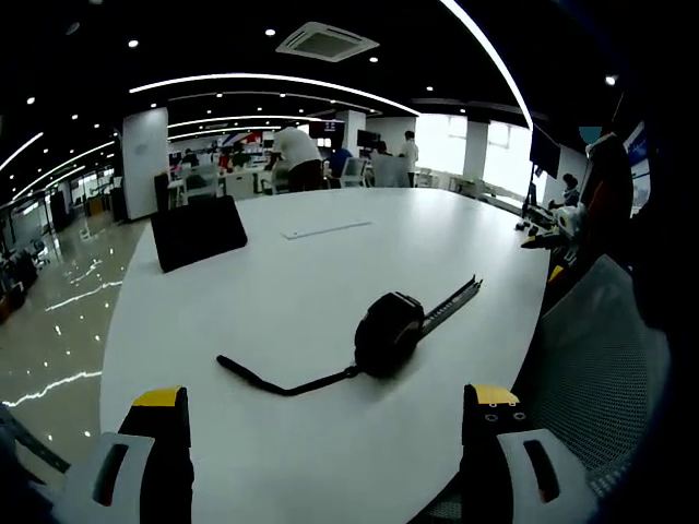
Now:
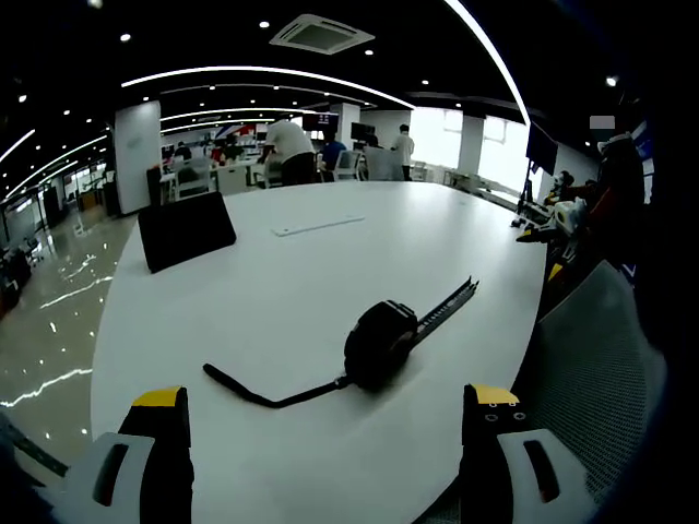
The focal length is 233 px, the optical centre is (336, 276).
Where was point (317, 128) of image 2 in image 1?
[323, 135]
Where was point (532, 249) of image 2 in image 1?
[535, 252]
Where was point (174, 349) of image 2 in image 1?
[187, 342]
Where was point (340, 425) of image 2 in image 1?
[349, 412]
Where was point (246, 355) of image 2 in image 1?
[258, 347]
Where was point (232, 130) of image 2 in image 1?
[238, 137]
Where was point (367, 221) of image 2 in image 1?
[374, 225]
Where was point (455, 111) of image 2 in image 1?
[460, 117]
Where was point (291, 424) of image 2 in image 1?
[301, 411]
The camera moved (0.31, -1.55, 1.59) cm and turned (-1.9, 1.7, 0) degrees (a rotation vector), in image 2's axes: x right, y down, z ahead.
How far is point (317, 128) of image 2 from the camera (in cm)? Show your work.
Match in image 1: (323, 135)
Lens distortion: too large to triangulate
Depth by eye ~ 331.9 cm
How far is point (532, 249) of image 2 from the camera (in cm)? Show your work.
Match in image 1: (535, 252)
Lens distortion: too large to triangulate
Depth by eye ~ 69.2 cm
